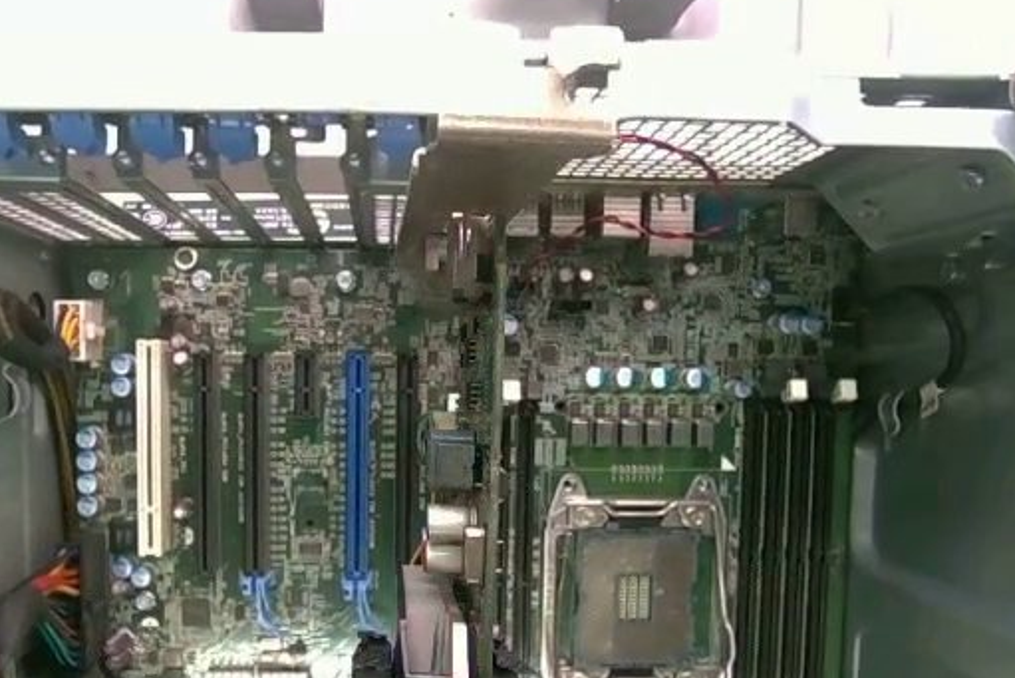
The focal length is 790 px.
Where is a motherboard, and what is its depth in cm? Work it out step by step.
Location: (285, 400)
Edges: (79, 465), (845, 480)
Span in pixels = √((845 - 79)² + (480 - 465)²) = 766 px
True span ≈ 31.5 cm
Distance = focal length × true span / span in pixels = 790 × 31.5 / 766 = 32.5 cm
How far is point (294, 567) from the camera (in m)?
0.322
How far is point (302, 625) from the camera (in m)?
0.323
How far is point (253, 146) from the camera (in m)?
0.200
